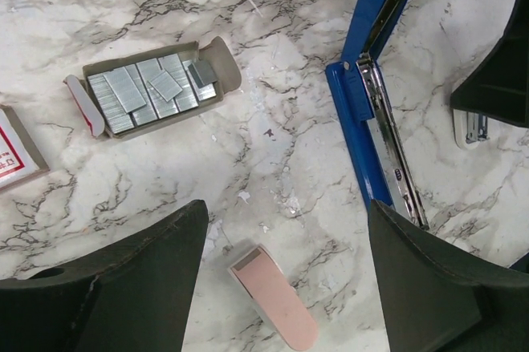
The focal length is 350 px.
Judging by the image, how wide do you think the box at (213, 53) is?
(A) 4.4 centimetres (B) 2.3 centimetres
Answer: (A) 4.4 centimetres
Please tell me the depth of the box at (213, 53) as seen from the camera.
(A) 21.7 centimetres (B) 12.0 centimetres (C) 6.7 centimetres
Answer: (A) 21.7 centimetres
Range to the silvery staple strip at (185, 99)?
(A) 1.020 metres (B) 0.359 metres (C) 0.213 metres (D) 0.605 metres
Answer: (C) 0.213 metres
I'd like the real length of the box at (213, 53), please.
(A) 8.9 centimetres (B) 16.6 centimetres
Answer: (A) 8.9 centimetres
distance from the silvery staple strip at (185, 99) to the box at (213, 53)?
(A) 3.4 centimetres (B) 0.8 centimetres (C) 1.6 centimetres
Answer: (A) 3.4 centimetres
